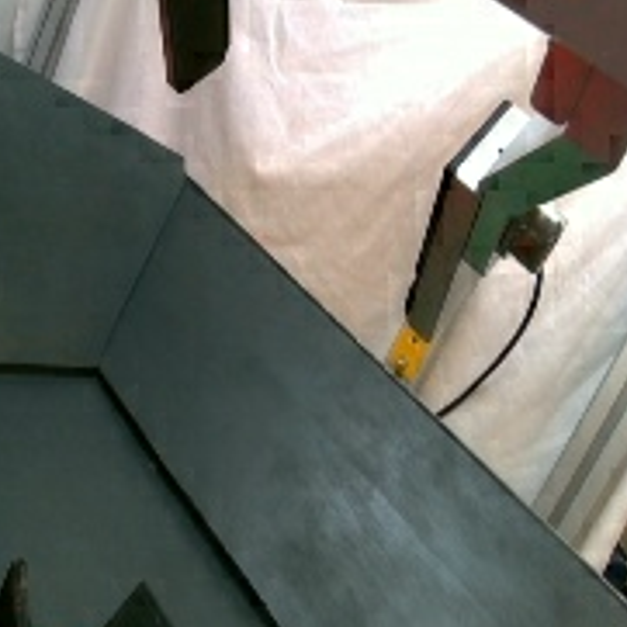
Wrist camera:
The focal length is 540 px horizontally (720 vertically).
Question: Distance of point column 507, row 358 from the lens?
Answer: Around 57.7 cm

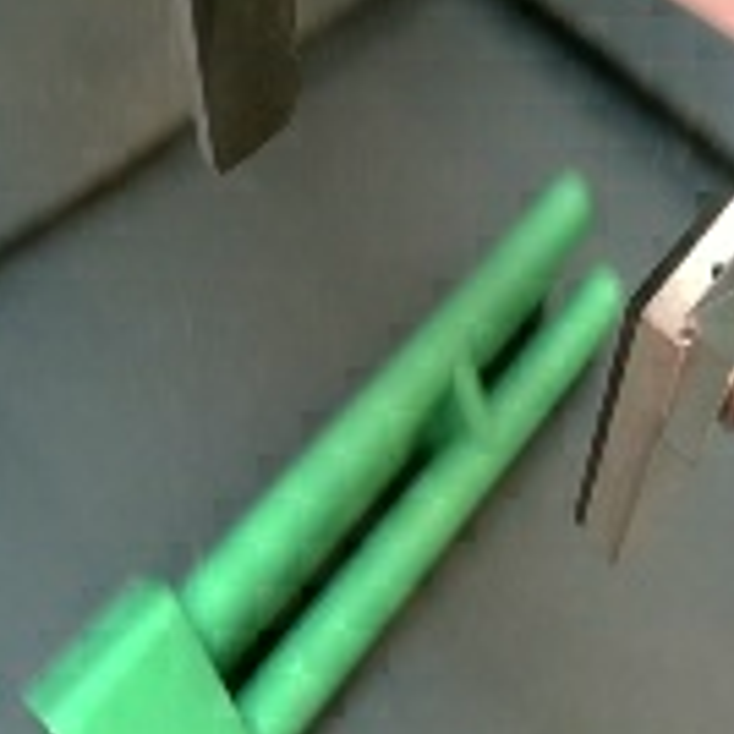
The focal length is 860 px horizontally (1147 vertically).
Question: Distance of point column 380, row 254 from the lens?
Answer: Around 24.0 cm

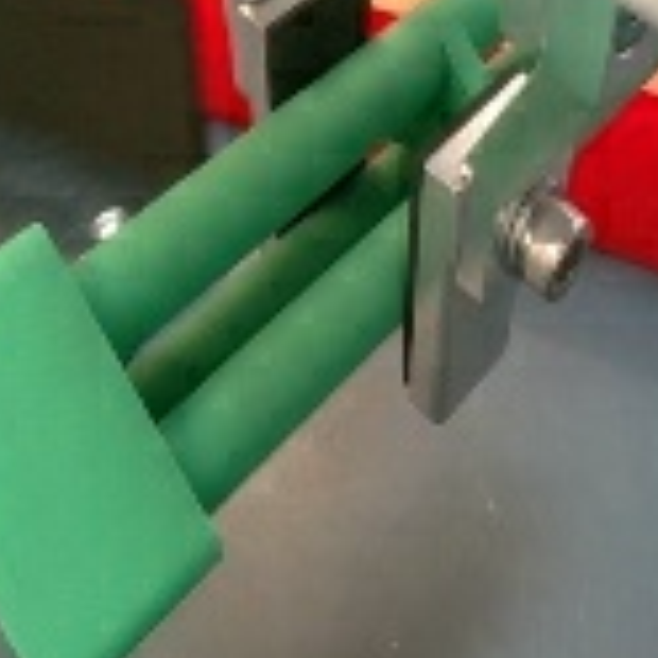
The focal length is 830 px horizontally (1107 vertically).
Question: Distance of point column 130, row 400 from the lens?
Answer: Around 10.9 cm

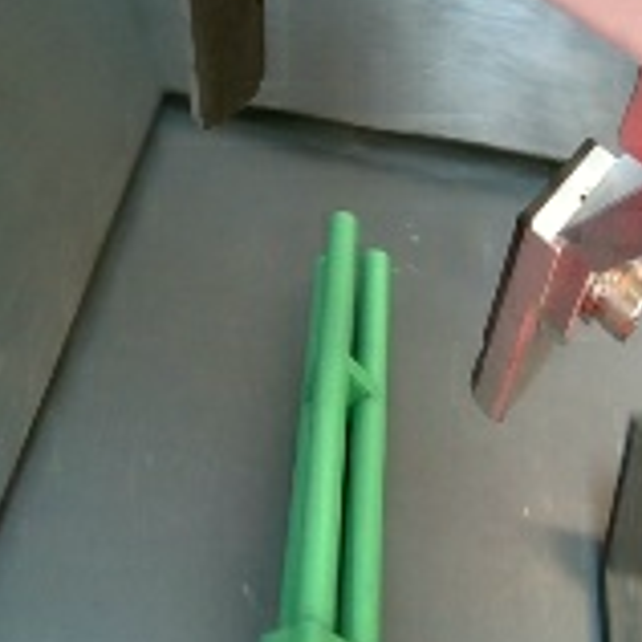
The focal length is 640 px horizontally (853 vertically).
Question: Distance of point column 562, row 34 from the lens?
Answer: Around 29.3 cm

